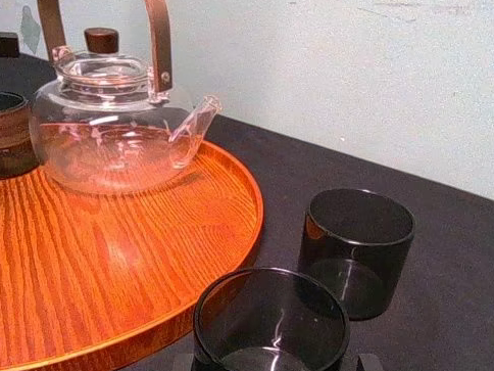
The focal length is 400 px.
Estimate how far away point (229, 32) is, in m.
0.491
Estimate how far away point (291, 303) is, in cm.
19.3
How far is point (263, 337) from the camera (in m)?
0.205
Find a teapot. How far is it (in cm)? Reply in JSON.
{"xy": [115, 129], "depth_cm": 31.2}
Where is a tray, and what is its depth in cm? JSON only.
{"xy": [66, 285], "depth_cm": 25.1}
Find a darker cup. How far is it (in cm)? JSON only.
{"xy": [358, 269], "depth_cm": 22.5}
